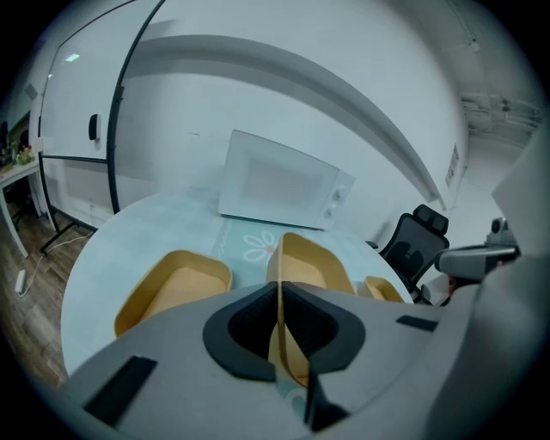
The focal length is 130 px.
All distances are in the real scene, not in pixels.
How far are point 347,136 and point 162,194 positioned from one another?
103.9 cm

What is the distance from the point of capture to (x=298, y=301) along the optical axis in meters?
0.081

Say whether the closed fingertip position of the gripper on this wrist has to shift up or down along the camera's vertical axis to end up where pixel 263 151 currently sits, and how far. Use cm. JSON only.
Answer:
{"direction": "up", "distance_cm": 23.0}

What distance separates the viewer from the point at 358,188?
896 mm

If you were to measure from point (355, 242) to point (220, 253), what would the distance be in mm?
573

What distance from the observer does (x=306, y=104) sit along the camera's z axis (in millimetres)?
584

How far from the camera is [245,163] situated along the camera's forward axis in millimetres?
328

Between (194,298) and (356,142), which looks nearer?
(194,298)

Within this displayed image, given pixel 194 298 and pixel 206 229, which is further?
pixel 206 229

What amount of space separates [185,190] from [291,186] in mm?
438

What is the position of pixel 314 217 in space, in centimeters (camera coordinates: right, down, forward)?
(14.5, -0.1, 48.3)

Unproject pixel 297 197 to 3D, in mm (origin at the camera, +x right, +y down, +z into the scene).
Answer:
(69, -69, 420)

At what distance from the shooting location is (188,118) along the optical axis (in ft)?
1.683

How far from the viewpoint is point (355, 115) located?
639 millimetres

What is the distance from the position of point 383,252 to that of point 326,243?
1.029 m

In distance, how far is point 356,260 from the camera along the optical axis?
1.350ft

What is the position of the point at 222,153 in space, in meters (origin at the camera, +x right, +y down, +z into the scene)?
(-0.302, -0.357, 0.642)

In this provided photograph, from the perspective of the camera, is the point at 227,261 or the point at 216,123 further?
the point at 216,123

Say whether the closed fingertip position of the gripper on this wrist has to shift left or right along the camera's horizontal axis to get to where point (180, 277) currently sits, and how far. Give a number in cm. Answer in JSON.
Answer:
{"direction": "left", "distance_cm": 17.0}

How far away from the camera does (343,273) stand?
170 millimetres

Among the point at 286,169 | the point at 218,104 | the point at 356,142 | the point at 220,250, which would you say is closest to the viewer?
the point at 220,250

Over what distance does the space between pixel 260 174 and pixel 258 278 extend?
26.8 cm

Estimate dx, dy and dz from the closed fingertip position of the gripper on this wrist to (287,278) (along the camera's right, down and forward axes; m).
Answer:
(0.006, 0.026, 0.052)

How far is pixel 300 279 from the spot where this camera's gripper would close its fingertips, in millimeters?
71

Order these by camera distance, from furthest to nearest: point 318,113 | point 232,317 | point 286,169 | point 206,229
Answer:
point 318,113 → point 286,169 → point 206,229 → point 232,317

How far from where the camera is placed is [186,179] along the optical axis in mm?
660

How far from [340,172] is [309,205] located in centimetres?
16.2
